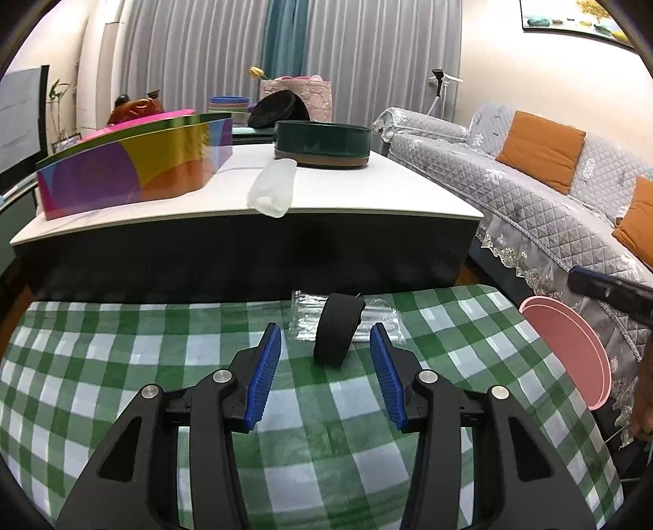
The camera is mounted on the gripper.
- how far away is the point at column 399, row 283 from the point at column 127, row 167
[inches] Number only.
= 11.8
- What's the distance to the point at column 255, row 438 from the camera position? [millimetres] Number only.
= 133
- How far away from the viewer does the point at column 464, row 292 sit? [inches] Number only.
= 11.1
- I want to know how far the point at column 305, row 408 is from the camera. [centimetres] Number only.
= 15.8
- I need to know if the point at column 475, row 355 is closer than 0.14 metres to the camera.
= nope
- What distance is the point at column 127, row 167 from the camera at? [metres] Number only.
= 0.163
